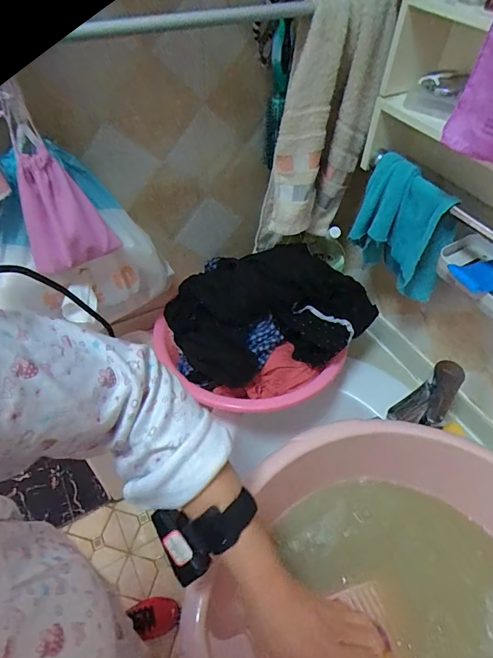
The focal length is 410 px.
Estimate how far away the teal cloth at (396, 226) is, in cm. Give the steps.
Edges: (442, 190), (400, 293)
True size ≈ 16.6 cm
Size in the image = √((442 − 400)² + (293 − 190)²) = 111 px
Depth = focal length × true size ÷ size in the image = 410 × 16.6 ÷ 111 = 61.3 cm
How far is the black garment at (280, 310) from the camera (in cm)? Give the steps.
Edges: (173, 339), (365, 290)
True size ≈ 33.5 cm
Size in the image = √((365 − 173)² + (339 − 290)²) = 198 px
Depth = focal length × true size ÷ size in the image = 410 × 33.5 ÷ 198 = 69.4 cm
